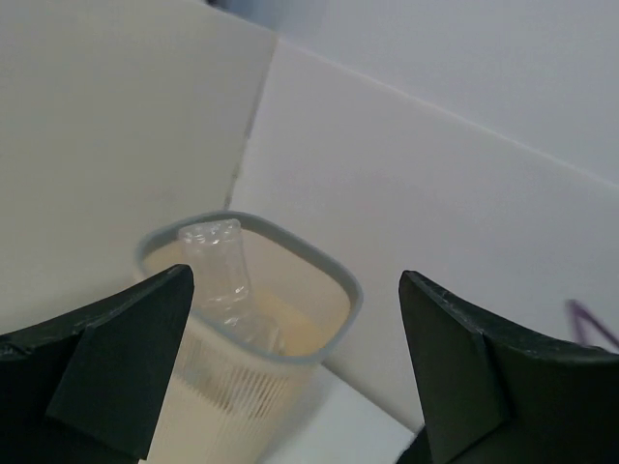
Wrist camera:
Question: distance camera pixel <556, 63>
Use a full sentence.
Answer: Looking through the camera, pixel <556, 63> is about 50.1 centimeters away.

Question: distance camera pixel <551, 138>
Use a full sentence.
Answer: Looking through the camera, pixel <551, 138> is about 52.0 centimeters away.

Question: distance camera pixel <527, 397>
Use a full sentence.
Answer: Looking through the camera, pixel <527, 397> is about 6.2 centimeters away.

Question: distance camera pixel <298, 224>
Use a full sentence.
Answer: Looking through the camera, pixel <298, 224> is about 78.1 centimeters away.

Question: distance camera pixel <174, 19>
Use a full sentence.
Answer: Looking through the camera, pixel <174, 19> is about 53.2 centimeters away.

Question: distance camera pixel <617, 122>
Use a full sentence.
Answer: Looking through the camera, pixel <617, 122> is about 48.0 centimeters away.

